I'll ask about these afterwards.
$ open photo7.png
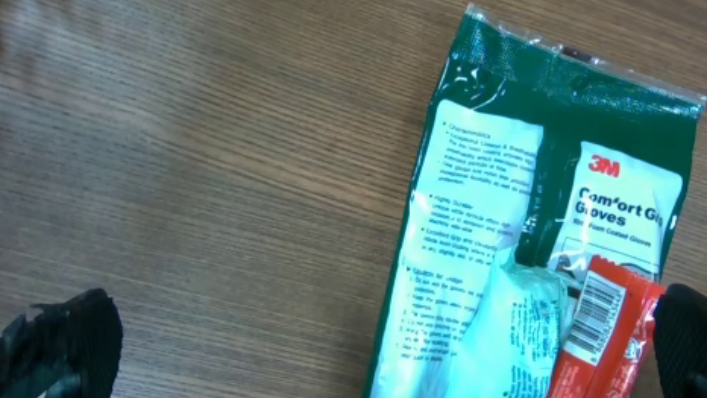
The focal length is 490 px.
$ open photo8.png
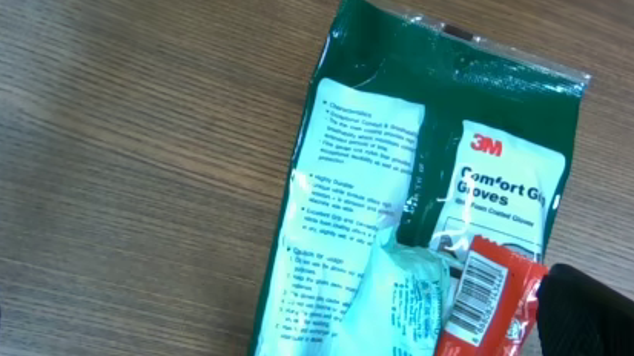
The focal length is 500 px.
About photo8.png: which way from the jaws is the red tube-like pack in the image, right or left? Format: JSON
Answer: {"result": "right"}
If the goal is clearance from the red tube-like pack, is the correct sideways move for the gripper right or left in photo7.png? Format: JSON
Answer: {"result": "left"}
